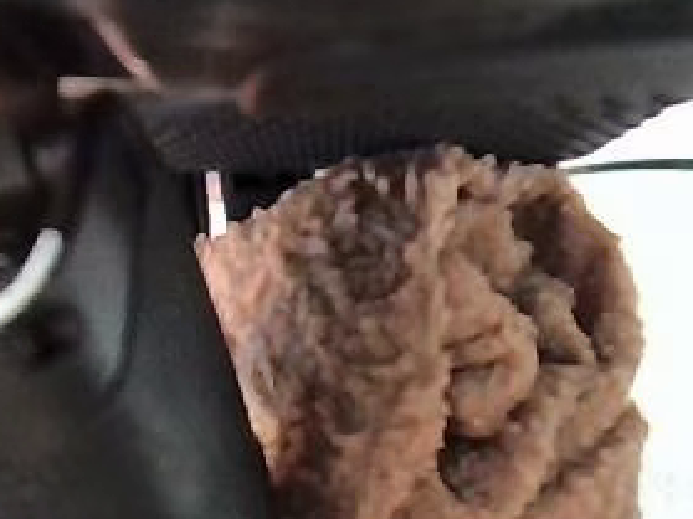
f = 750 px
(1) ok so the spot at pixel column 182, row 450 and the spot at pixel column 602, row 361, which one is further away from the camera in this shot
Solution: The spot at pixel column 602, row 361
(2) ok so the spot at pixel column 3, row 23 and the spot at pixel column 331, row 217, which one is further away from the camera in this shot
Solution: The spot at pixel column 331, row 217
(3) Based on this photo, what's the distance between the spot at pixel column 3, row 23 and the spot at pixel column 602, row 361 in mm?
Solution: 64 millimetres
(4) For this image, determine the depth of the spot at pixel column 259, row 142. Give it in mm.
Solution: 72 millimetres
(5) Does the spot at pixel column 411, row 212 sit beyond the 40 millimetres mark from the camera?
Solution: Yes
